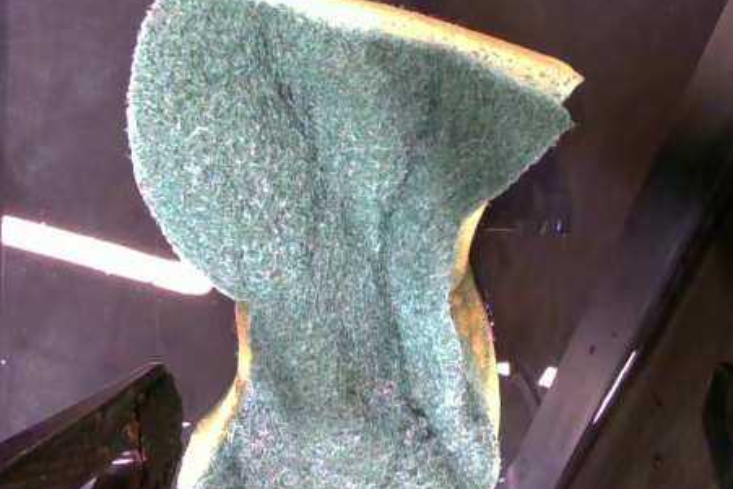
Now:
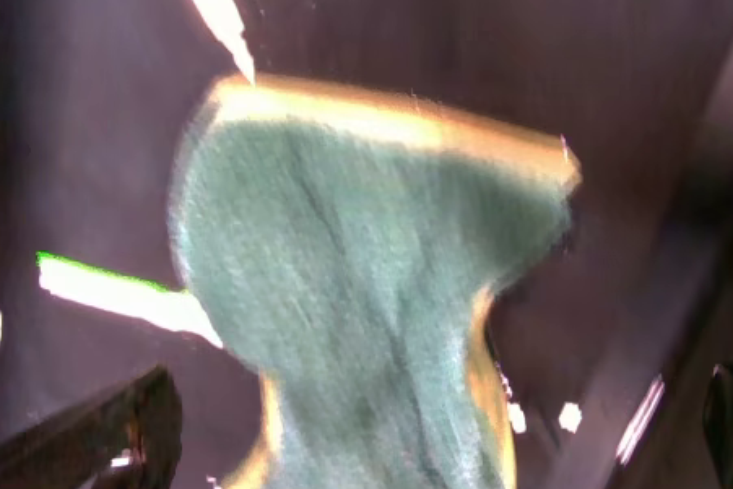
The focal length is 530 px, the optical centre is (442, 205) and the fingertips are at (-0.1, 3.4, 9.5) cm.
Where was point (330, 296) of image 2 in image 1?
[301, 202]
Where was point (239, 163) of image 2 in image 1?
[194, 39]
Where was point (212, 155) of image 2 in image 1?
[161, 28]
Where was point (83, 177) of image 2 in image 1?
[31, 87]
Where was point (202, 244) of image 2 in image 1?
[153, 136]
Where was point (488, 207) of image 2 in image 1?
[480, 102]
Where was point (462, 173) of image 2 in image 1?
[451, 61]
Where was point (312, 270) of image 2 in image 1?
[281, 171]
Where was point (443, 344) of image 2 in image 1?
[427, 259]
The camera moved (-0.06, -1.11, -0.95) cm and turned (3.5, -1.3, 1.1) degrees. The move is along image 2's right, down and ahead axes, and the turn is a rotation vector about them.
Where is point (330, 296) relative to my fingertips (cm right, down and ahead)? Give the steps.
Match in image 1: (301, 202)
Lens distortion: small
Without the rotation = (301, 202) rotated by (-3.5, 1.3, -1.1) degrees = (314, 237)
Parallax in y = 237 - 296 = -59 px
Pixels from centre = 237 - 205 = 32 px
Depth = (focal length * move down - pixels from centre * move ahead) / parallax = (530 * (-1.11) - 32 * (-0.95)) / (-59) = (-588.3 - (-30.4)) / (-59) = -557.9 / (-59) = 9.5 cm
Right of the camera = (x - centre x) * depth / focal length = (330 - 442) * 9.5 / 530 = -2.0 cm
Down from the camera = (y - centre y) * depth / focal length = (296 - 205) * 9.5 / 530 = 1.6 cm
From the fingertips = (right, down, depth) - fingertips = (-2.0, 1.6, 9.5) - (-0.1, 3.4, 9.5) = (-1.9, -1.8, 0.0) cm
If I closed now, would that point be between the fingertips? maybe
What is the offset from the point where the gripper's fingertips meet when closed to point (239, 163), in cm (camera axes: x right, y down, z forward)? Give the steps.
Match in image 1: (194, 39)
Lens distortion: small
Without the rotation = (194, 39) rotated by (-3.5, 1.3, -1.1) degrees = (210, 80)
Parallax in y = 80 - 163 = -83 px
Pixels from centre = 80 - 205 = -125 px
Depth = (focal length * move down - pixels from centre * move ahead) / parallax = (530 * (-1.11) - (-125) * (-0.95)) / (-83) = (-588.3 - 118.75) / (-83) = -707.05 / (-83) = 8.5 cm
Right of the camera = (x - centre x) * depth / focal length = (239 - 442) * 8.5 / 530 = -3.3 cm
Down from the camera = (y - centre y) * depth / focal length = (163 - 205) * 8.5 / 530 = -0.7 cm
From the fingertips = (right, down, depth) - fingertips = (-3.3, -0.7, 8.5) - (-0.1, 3.4, 9.5) = (-3.2, -4.1, -1.0) cm
If I closed now, would that point be between the fingertips? no
